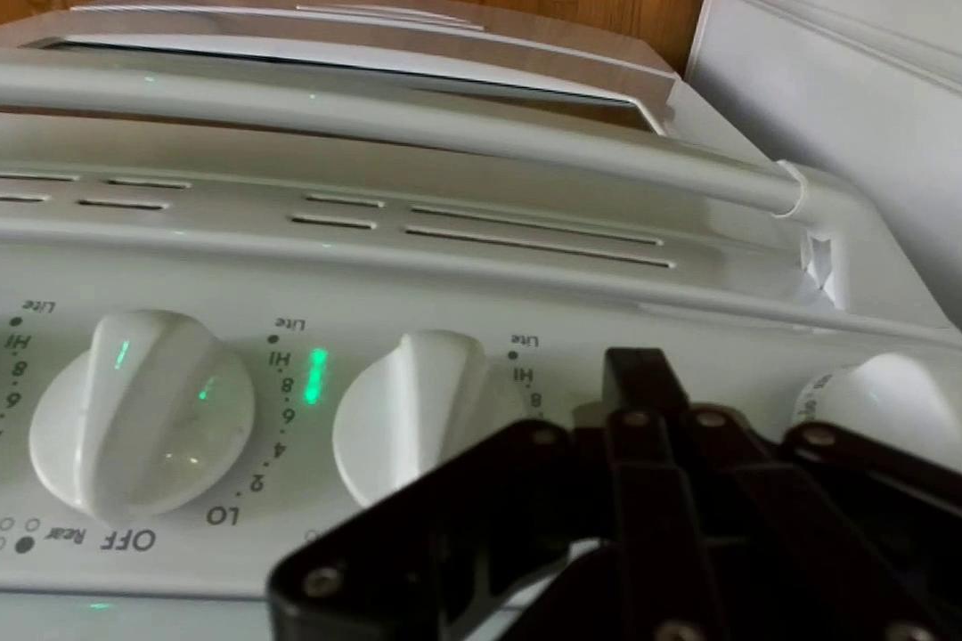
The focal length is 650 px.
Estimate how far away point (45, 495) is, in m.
0.159
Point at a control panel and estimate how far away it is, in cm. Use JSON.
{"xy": [204, 276], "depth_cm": 20.4}
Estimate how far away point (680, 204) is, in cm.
31.5
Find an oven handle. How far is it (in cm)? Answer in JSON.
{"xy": [364, 120], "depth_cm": 22.0}
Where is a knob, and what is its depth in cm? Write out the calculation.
Position in the image: (410, 401)
Opposite edges: (334, 454), (484, 359)
Apparent size = √((484 - 334)² + (454 - 359)²) = 178 px
Physical size ≈ 4.4 cm
Distance from the camera = focal length × physical size / apparent size = 650 × 4.4 / 178 = 16.1 cm
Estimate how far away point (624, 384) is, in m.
0.145
